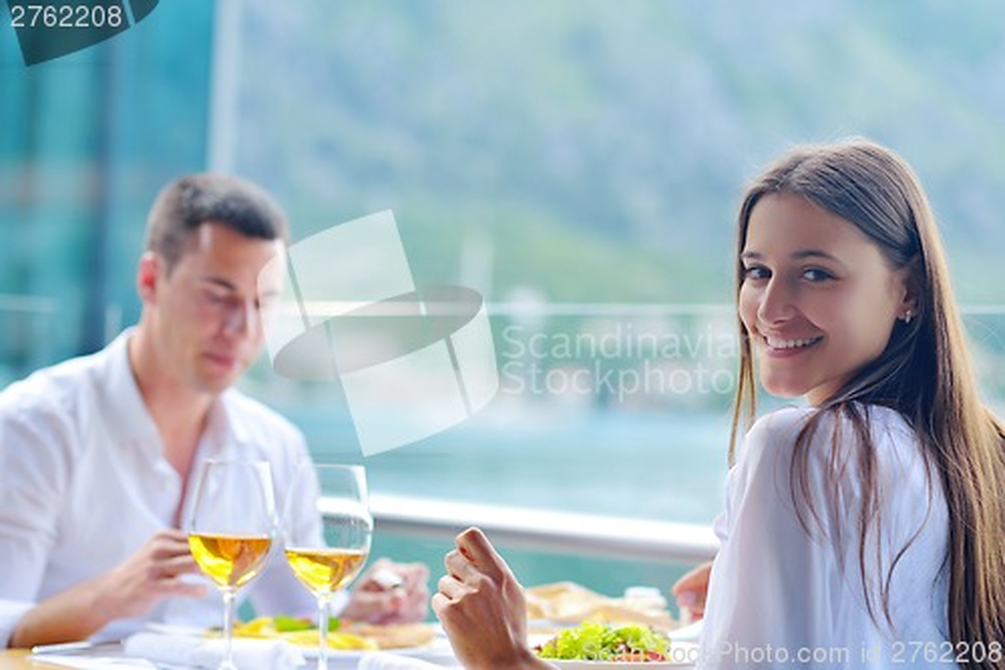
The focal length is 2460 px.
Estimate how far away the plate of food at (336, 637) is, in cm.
222.9
